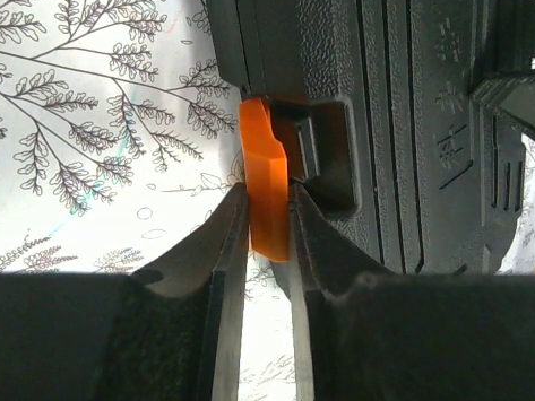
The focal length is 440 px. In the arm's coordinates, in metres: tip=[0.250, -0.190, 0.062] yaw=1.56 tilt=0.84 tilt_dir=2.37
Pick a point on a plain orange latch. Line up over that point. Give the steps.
Plain orange latch: pixel (265, 154)
Spot straight below the gripper: (195, 151)
Error right in the image ≈ -0.010 m, ignoring height (the point only appears right of the landing spot because of the viewpoint)
Error up in the image ≈ 0.019 m
Image right, in the arm's axes = (cos(yaw), sin(yaw)) = (cos(1.56), sin(1.56)) = (0.011, 1.000)
Image up, in the arm's axes = (-sin(yaw), cos(yaw)) = (-1.000, 0.011)
Move = error right · image right + error up · image up = -0.010 · (0.011, 1.000) + 0.019 · (-1.000, 0.011) = (-0.019, -0.010) m
New position = tip + move = (0.250, -0.190) + (-0.019, -0.010) = (0.231, -0.200) m
Distance to move = √((-0.019)² + (-0.010)²) = 0.021 m
Lined up already (within 0.02 m)? 0.021 ≥ 0.02, so no
